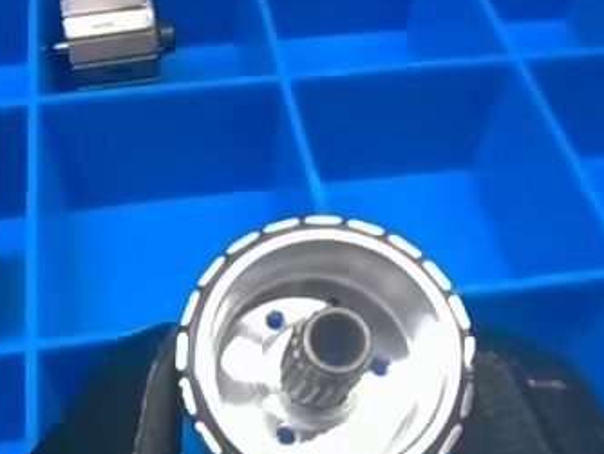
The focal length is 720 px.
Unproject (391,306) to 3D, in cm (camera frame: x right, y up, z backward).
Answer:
(1.2, -1.1, -10.2)

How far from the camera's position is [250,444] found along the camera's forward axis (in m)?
0.09

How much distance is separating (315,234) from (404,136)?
7.6 cm

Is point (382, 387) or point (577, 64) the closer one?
point (382, 387)

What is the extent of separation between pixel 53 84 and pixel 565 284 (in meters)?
0.12

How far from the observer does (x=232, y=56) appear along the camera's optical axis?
7.79 inches

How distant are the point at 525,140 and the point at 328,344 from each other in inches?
3.37

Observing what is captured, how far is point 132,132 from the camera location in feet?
0.49

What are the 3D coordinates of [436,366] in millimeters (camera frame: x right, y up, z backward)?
(18, -19, -95)

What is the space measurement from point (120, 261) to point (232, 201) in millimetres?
30

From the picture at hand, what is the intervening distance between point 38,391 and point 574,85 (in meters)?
0.13

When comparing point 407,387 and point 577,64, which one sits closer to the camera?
point 407,387

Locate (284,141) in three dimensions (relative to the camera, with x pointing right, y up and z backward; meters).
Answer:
(-0.004, 0.017, -0.150)

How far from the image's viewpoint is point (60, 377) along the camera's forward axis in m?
0.11

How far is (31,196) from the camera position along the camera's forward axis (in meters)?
0.12

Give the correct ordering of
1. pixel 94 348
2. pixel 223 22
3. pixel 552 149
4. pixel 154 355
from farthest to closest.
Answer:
pixel 223 22, pixel 552 149, pixel 94 348, pixel 154 355

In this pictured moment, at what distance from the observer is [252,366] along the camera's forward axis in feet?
0.33

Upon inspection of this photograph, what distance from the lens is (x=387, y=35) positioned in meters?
0.21

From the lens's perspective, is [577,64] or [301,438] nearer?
[301,438]

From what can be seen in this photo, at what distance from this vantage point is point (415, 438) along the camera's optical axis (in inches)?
3.58

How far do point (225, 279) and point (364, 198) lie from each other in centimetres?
8.2

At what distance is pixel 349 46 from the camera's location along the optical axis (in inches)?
8.12

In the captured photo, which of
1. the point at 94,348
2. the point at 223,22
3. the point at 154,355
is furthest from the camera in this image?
the point at 223,22
